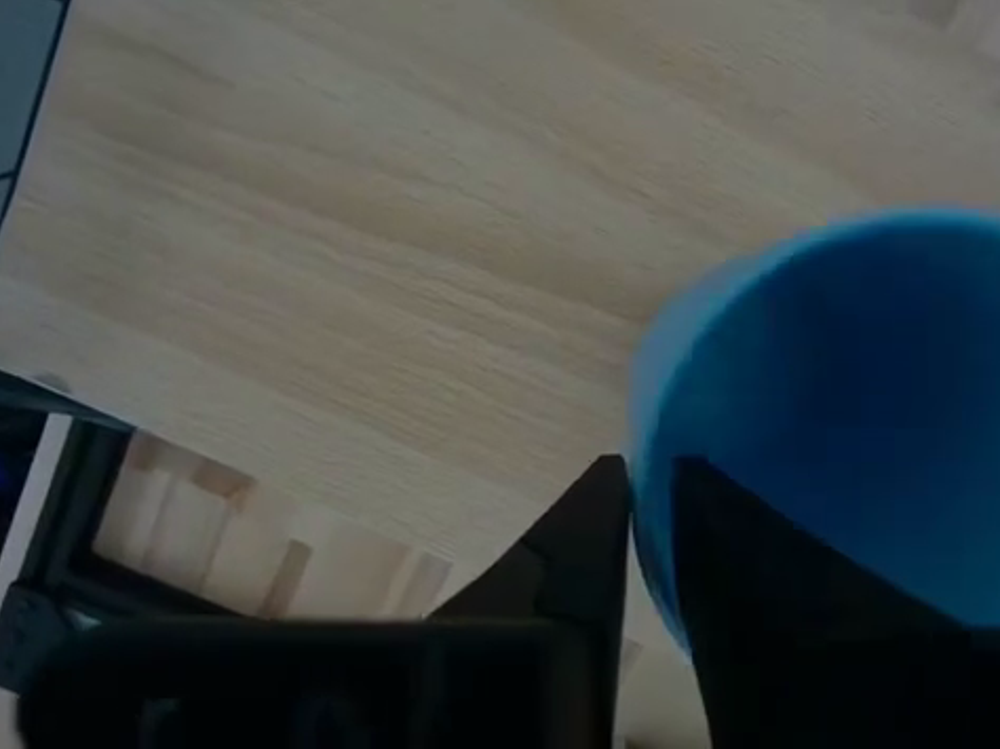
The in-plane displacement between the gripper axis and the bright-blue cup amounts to 5.7 cm right and 0.6 cm up.
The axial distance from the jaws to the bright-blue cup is 4.4 cm.
